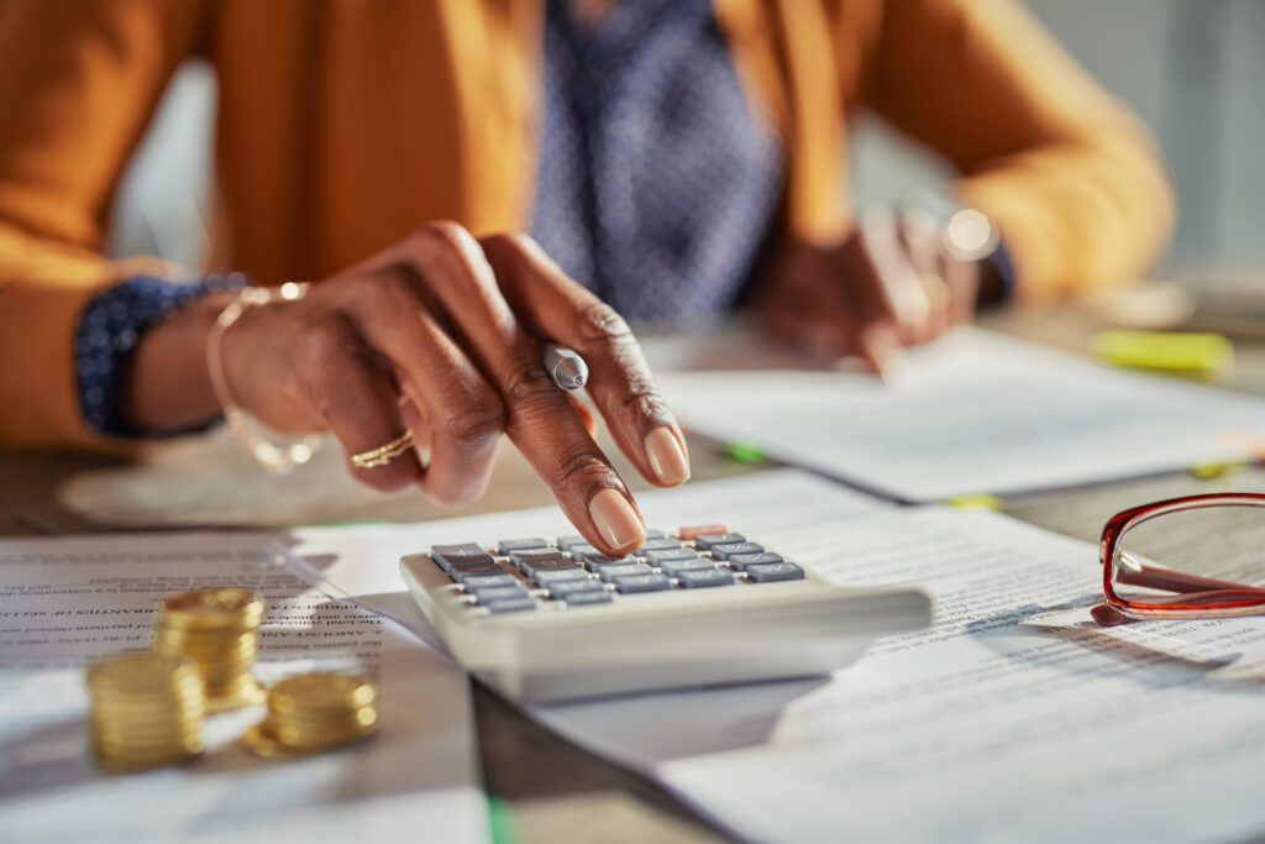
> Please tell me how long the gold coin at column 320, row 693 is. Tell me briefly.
Around 2.7 centimeters, longest side.
